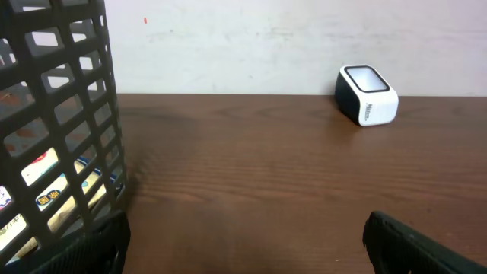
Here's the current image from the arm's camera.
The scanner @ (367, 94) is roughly 0.119 m across.
